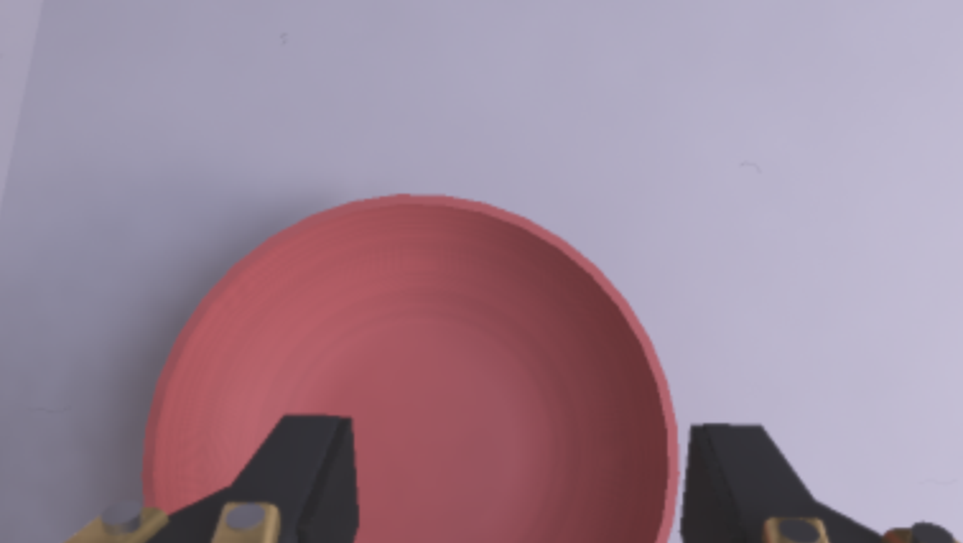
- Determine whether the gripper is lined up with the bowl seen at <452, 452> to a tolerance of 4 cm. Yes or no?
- No
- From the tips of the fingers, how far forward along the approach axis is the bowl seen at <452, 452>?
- 4.2 in
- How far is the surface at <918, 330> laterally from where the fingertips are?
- Right by 5.2 in
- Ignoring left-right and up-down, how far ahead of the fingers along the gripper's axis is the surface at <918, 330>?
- 5.6 in
